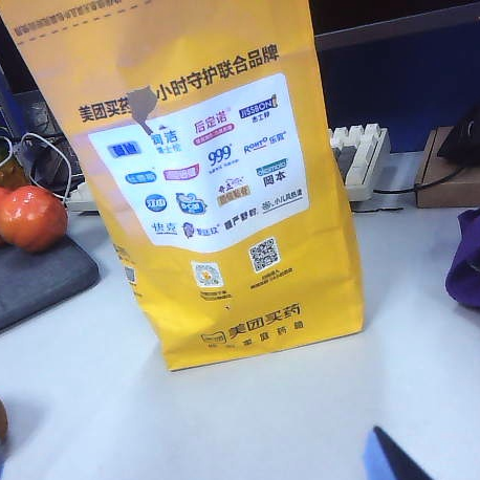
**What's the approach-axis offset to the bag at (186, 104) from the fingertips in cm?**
18.7

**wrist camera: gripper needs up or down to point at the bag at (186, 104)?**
up

